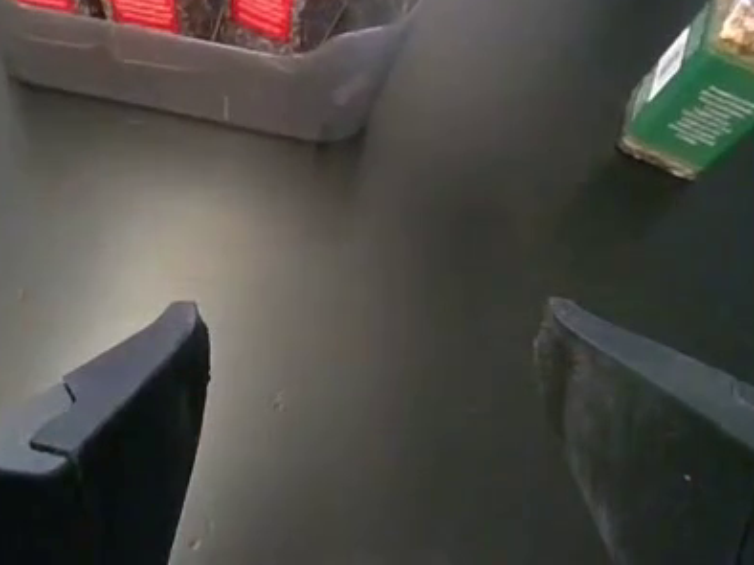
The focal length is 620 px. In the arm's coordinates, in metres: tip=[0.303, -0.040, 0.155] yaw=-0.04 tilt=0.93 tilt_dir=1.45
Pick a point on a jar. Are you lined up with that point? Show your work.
Jar: pixel (739, 48)
Spot straight below the gripper: (300, 485)
Error right in the picture ≈ 0.161 m
Error up in the picture ≈ 0.146 m
Picture right, in the arm's axes = (cos(yaw), sin(yaw)) = (cos(-0.04), sin(-0.04)) = (0.999, -0.040)
Picture up, in the arm's axes = (-sin(yaw), cos(yaw)) = (0.040, 0.999)
Move = error right × picture right + error up × picture up = 0.161 × (0.999, -0.040) + 0.146 × (0.040, 0.999) = (0.167, 0.139) m
Target = tip + move = (0.303, -0.040) + (0.167, 0.139) = (0.470, 0.099) m
Length of the move = √(0.167² + 0.139²) = 0.217 m
Lined up (within 0.02 m)? 0.217 ≥ 0.02, so no
